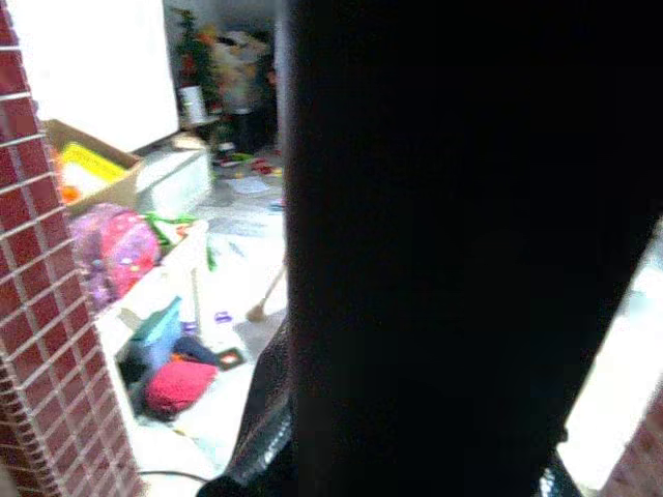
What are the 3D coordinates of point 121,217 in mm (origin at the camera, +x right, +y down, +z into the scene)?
(-453, -50, 904)

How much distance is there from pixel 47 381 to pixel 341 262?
0.70 m

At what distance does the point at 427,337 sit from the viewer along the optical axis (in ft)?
0.20

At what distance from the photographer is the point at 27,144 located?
1.716ft

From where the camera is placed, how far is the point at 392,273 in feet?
0.20

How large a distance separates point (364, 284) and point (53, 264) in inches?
25.92

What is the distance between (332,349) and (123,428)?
36.11 inches

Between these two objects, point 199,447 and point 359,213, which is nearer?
point 359,213

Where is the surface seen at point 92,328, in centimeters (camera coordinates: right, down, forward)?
(-39.6, 14.5, 69.3)

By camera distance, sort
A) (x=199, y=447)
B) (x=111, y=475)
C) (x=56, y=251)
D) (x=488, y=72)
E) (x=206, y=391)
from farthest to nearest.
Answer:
(x=206, y=391) → (x=199, y=447) → (x=111, y=475) → (x=56, y=251) → (x=488, y=72)

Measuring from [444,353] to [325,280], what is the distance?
0.068 ft

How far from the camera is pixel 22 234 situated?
1.743 ft

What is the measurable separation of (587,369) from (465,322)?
0.02m

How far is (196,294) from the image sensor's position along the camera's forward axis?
3.960ft

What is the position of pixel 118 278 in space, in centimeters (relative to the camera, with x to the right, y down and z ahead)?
(-42.9, 7.4, 84.3)

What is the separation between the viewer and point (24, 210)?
0.53 m

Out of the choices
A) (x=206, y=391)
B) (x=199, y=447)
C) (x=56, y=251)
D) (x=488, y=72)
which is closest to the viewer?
(x=488, y=72)

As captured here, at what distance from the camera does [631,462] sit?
2.154 feet

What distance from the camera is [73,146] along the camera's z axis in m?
1.06

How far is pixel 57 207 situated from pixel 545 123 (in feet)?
2.20

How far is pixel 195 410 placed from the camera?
1107 mm

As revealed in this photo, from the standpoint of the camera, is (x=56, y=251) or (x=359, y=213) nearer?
(x=359, y=213)

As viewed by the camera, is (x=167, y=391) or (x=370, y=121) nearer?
(x=370, y=121)
